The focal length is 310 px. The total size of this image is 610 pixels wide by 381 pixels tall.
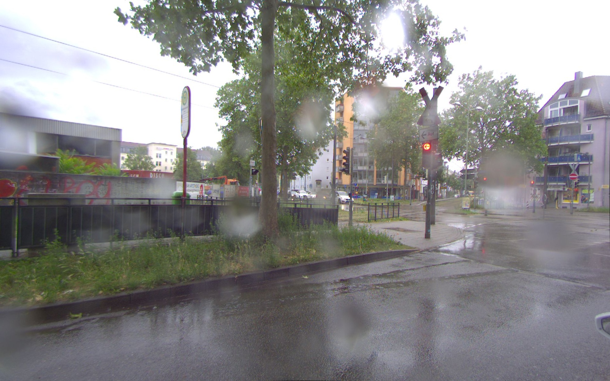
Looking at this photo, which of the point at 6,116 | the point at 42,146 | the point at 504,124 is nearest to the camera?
the point at 6,116

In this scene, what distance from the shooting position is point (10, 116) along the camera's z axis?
1708 centimetres

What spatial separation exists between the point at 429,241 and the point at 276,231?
17.0 feet

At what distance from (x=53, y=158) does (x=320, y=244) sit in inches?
536

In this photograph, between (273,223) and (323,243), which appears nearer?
(273,223)

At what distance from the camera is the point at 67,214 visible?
5.88 metres

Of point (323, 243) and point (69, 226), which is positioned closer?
point (69, 226)

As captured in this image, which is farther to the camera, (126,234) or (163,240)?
(163,240)

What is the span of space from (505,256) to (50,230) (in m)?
9.10

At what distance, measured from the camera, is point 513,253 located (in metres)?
7.69

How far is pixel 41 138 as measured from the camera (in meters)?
18.1

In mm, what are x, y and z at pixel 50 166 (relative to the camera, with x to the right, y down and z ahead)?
(-11384, -1117, 13859)

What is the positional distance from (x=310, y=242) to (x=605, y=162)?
52602 millimetres

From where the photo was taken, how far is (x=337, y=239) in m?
7.97

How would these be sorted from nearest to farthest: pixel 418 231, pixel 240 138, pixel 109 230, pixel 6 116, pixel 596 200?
pixel 109 230 < pixel 418 231 < pixel 6 116 < pixel 240 138 < pixel 596 200

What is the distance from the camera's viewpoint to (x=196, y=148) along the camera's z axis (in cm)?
6286

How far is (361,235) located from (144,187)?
45.9 feet

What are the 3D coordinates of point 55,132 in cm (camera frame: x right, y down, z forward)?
(-1493, -346, 1855)

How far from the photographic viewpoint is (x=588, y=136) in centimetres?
4249

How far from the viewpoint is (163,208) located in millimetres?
7080

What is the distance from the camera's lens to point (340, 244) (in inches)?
304

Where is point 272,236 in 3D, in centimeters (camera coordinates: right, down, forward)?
(-77, 93, 693)

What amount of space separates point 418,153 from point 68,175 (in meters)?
15.2
